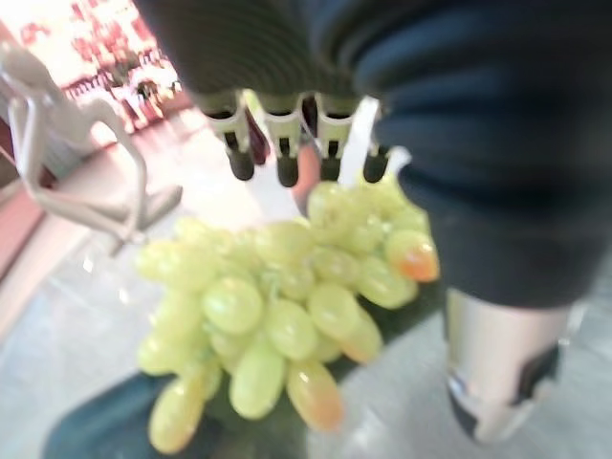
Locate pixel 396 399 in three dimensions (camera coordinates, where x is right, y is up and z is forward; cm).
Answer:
(3.5, -6.4, 12.6)

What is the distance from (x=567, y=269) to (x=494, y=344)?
0.02m

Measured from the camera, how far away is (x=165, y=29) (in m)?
0.06

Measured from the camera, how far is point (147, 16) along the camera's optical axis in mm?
61

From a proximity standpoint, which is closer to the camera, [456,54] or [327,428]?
[456,54]

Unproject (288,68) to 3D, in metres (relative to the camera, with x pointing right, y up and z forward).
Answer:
(-0.006, 0.046, 0.077)

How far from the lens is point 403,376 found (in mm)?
132

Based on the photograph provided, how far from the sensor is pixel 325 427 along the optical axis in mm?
118

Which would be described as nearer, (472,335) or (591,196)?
(591,196)

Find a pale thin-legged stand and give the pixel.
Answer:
(81, 143)

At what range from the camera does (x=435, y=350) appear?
13.6 centimetres

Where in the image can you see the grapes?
(278, 306)

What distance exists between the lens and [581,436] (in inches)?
3.95

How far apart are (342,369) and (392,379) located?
23 mm

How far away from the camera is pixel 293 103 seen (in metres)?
0.12

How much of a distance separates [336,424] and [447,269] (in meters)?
0.09

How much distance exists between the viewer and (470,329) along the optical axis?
66 mm

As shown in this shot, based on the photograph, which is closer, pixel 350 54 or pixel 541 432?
pixel 350 54
